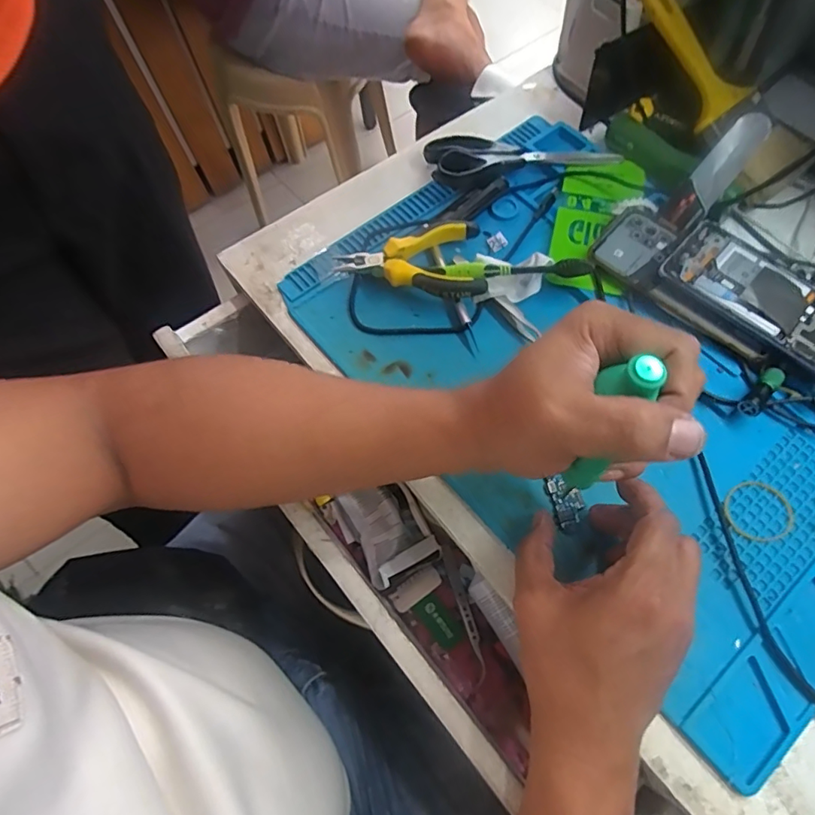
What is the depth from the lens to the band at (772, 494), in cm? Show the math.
Edge pixels: (724, 511), (794, 511)
True span across the line of sight ≈ 4.9 cm
Apparent span = 794 - 724 = 70 px
Focal length ≈ 510 px
Distance from the camera = focal length × true span / apparent span = 510 × 4.9 / 70 = 35.7 cm
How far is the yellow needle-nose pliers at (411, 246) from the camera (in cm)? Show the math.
Edge pixels: (337, 259), (477, 232)
True span across the line of sight ≈ 11.5 cm
Apparent span = √((477 - 337)² + (259 - 232)²) = 143 px
Distance from the camera = focal length × true span / apparent span = 510 × 11.5 / 143 = 41.0 cm
